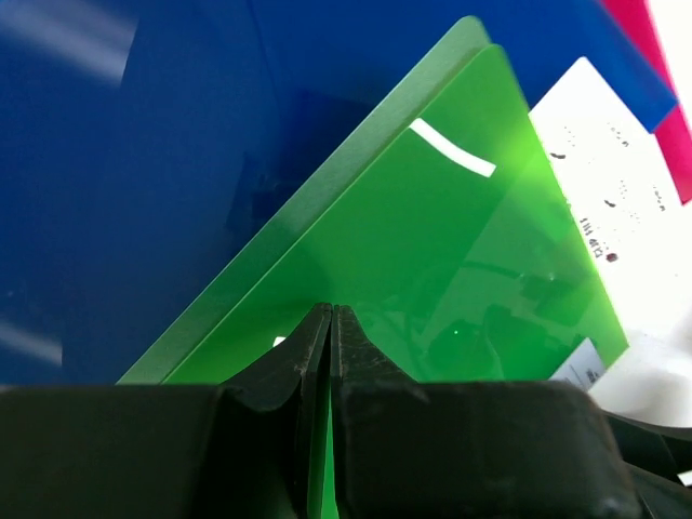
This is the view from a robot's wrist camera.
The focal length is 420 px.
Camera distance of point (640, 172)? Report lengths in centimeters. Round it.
Point (640, 172) is at a depth of 23 centimeters.
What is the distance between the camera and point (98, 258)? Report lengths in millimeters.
The estimated depth of point (98, 258) from the camera is 180 millimeters.
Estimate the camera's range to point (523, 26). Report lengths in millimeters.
From the viewpoint of this photo, point (523, 26) is 185 millimeters away.
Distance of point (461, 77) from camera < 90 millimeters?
no
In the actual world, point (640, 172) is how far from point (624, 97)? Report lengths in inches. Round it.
As the crow flies, point (640, 172) to point (624, 97) is 2 inches.
